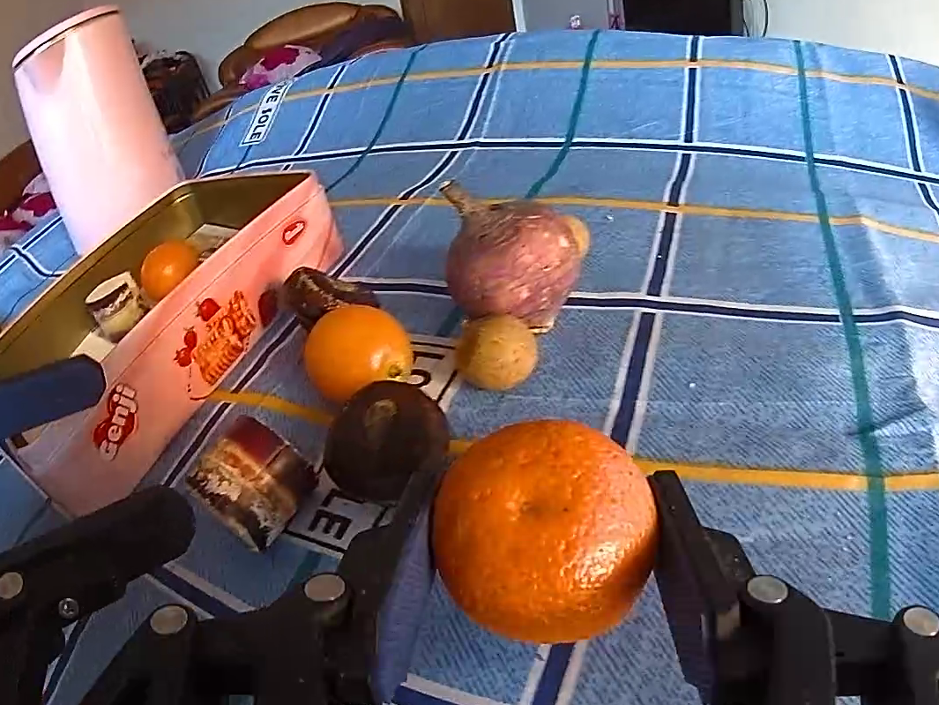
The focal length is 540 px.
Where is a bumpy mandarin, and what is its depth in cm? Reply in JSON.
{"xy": [544, 531], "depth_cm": 9.1}
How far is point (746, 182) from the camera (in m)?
0.276
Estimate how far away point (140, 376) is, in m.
0.168
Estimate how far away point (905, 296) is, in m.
0.187
